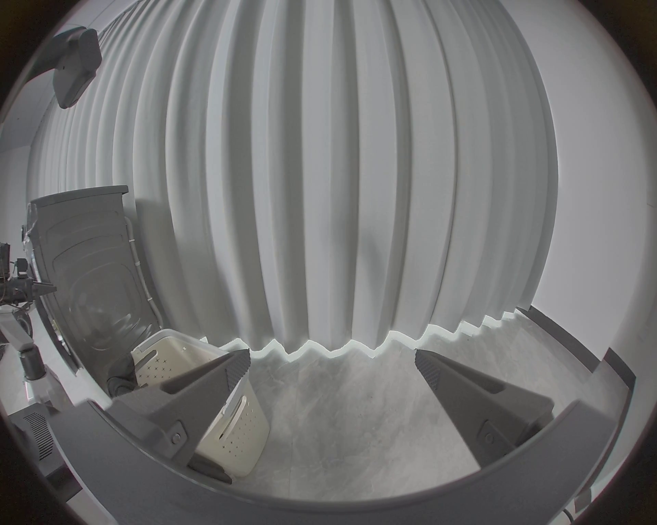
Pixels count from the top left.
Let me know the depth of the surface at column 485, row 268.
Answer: 73.1 centimeters
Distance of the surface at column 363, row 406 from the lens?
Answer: 54.5 centimeters
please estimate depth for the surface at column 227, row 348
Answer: 80.7 centimeters
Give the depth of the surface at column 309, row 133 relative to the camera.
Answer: 54.4 centimeters
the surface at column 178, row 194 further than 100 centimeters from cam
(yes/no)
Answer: no
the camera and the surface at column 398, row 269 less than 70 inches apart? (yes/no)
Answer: yes
